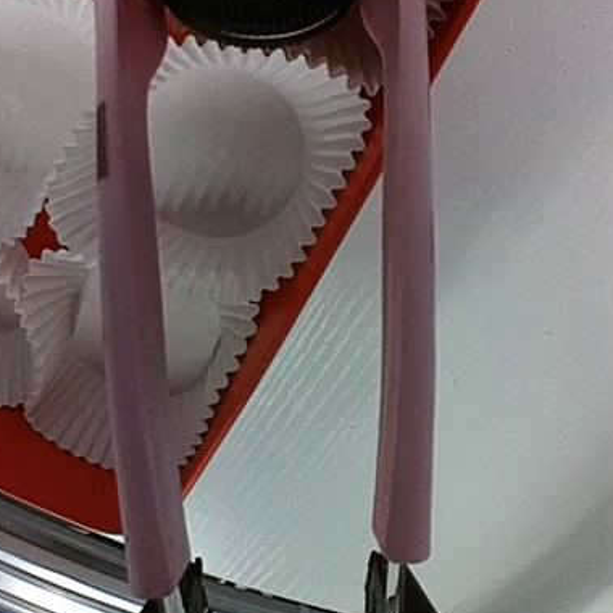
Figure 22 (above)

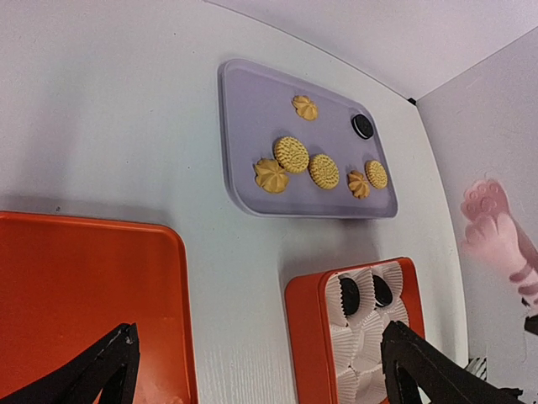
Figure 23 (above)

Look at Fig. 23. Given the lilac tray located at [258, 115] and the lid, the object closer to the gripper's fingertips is the lid.
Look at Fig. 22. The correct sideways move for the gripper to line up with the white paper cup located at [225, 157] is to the left.
